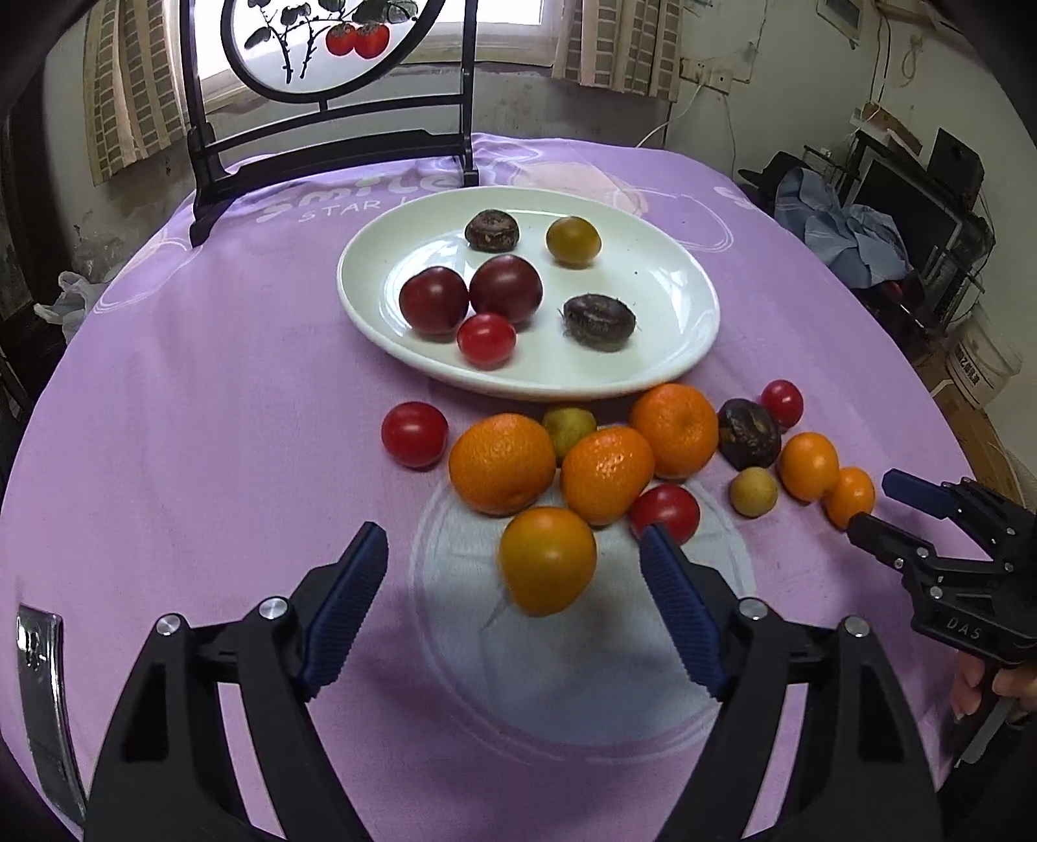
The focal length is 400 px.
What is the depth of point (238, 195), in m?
0.366
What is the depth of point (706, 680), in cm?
6.2
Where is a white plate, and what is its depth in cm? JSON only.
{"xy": [642, 267], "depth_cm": 29.8}
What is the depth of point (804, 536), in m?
0.172
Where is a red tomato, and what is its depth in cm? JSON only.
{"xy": [415, 428], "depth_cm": 17.2}
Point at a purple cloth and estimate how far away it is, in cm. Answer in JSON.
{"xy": [199, 457], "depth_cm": 17.5}
